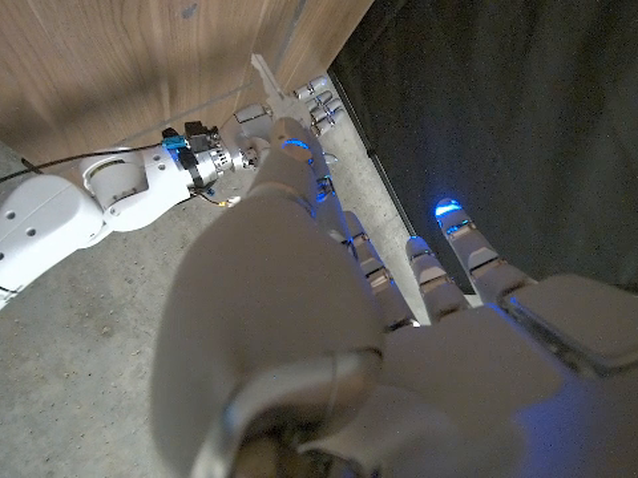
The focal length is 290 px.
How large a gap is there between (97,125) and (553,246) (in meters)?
0.964

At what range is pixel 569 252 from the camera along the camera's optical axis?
2.191ft

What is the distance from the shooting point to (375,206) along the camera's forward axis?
3.490 ft

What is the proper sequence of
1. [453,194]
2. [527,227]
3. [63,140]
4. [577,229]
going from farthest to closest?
[453,194] → [527,227] → [577,229] → [63,140]

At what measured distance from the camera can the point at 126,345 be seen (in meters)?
0.753

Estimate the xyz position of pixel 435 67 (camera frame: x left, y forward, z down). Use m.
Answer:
(-0.273, 0.683, -0.367)

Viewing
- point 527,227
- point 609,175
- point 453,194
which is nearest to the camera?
point 609,175

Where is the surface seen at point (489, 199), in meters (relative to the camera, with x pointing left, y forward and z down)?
(-0.454, 0.750, -0.095)

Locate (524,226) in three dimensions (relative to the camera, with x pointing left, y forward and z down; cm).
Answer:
(-52.8, 71.7, -2.9)

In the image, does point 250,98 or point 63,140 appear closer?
point 63,140

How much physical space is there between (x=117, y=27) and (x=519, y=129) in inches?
27.85

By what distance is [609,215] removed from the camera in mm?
570

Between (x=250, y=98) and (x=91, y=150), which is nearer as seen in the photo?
(x=91, y=150)

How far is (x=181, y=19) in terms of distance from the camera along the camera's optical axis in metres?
0.412

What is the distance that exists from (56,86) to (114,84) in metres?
0.070

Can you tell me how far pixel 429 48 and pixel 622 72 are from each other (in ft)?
1.170

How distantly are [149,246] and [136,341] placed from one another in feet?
0.727

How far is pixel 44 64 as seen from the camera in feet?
1.168

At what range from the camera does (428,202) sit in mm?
911

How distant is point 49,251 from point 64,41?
20.6cm

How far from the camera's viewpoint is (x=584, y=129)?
0.532 m

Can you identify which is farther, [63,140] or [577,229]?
[577,229]

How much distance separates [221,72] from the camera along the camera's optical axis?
583 mm
